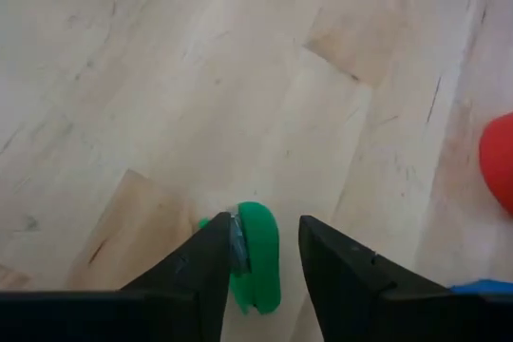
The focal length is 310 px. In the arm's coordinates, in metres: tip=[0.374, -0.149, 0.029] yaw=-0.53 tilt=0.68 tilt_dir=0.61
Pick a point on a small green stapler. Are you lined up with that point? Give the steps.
Small green stapler: at (256, 256)
Where the gripper would land if it went straight down: (264, 227)
Gap right in the image: about -0.003 m
Gap up in the image: about -0.010 m
Image right, in the arm's axes = (cos(yaw), sin(yaw)) = (cos(-0.53), sin(-0.53)) = (0.863, -0.506)
Image up, in the arm's axes = (-sin(yaw), cos(yaw)) = (0.506, 0.863)
Move = gap right * image right + gap up * image up = -0.003 * (0.863, -0.506) + (-0.010) * (0.506, 0.863) = (-0.008, -0.007) m
Goal = tip + move = (0.374, -0.149) + (-0.008, -0.007) = (0.366, -0.156) m
Length of the move = sqrt((-0.008)^2 + (-0.007)^2) = 0.011 m
Lined up (within 0.02 m)? 0.011 < 0.02, so yes
